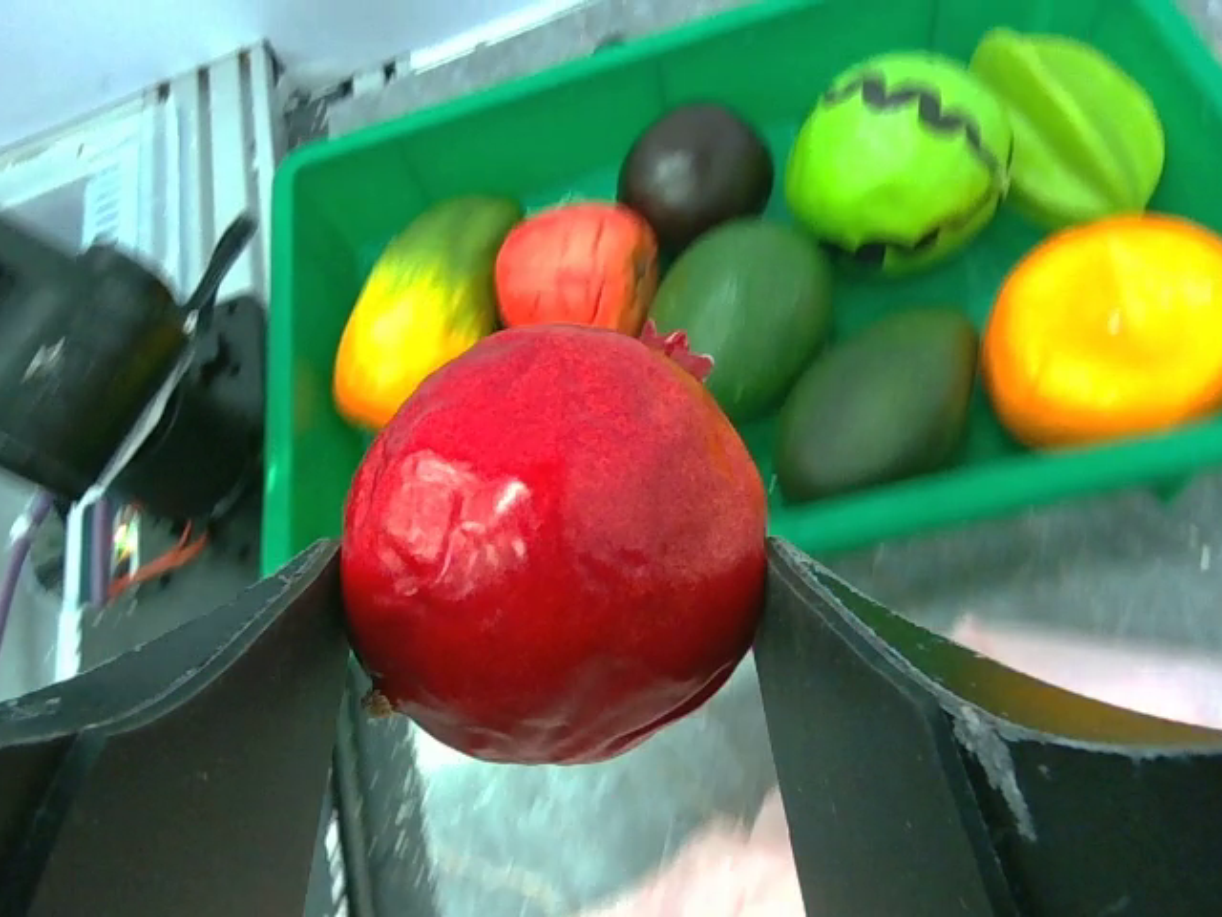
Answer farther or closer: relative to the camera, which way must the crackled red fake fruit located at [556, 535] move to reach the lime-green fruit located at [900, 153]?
Farther.
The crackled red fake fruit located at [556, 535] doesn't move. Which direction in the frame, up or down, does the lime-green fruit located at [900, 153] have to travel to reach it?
Down.
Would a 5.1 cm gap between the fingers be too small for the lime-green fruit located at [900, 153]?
Yep.
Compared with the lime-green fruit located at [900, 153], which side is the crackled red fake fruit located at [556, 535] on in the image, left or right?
Left.
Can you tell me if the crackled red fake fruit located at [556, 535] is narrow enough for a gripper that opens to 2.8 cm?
Nope.
